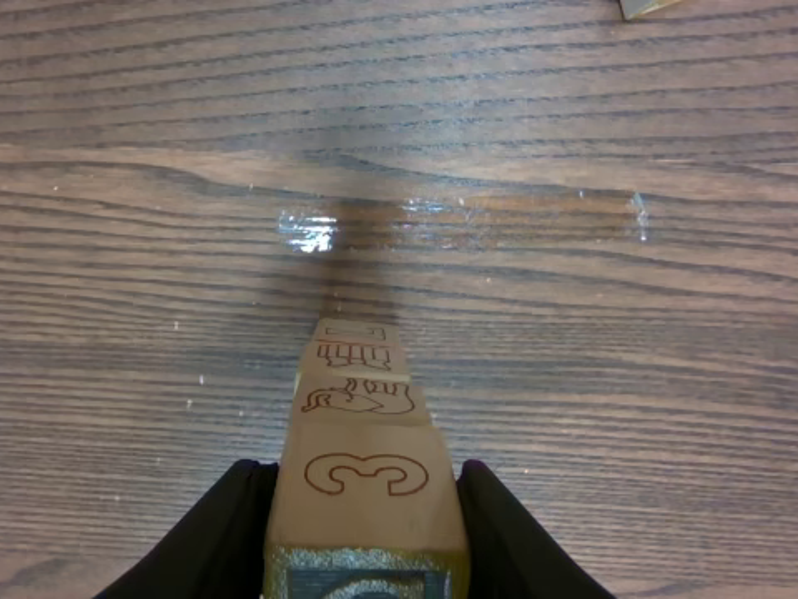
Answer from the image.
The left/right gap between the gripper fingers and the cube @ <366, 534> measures 0.4 cm right.
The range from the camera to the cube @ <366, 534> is 7.5 cm.
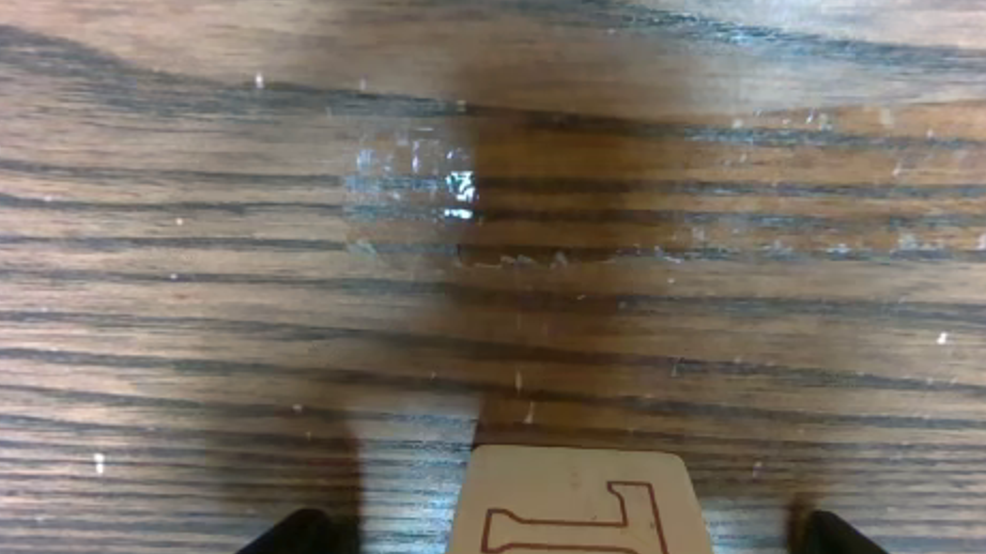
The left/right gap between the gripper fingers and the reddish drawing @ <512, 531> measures 0.3 cm left.
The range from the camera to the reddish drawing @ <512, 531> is 7.9 cm.
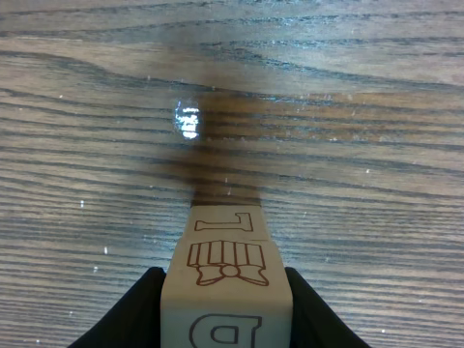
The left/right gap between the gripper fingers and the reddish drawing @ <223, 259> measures 0.4 cm right.
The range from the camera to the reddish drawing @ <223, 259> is 8.9 cm.
